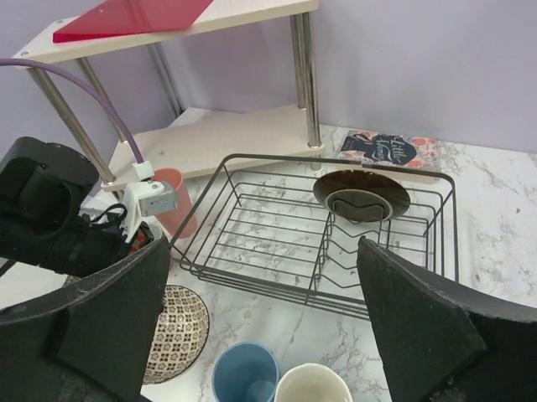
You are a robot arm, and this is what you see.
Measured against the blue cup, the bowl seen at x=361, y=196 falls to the right in the image.
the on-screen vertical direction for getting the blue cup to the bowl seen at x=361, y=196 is up
